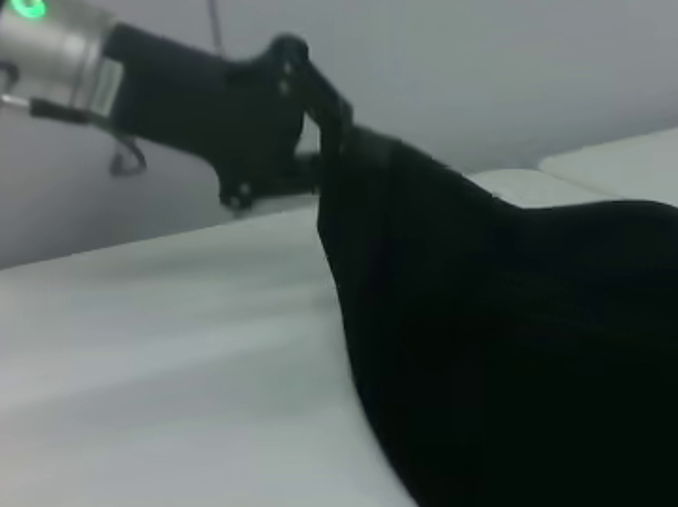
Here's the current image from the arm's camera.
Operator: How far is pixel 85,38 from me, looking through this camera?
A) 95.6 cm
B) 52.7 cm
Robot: B
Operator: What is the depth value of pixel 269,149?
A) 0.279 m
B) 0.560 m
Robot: B
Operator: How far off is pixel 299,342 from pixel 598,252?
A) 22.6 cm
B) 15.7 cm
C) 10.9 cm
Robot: B
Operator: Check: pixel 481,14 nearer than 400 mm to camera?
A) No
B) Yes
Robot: A
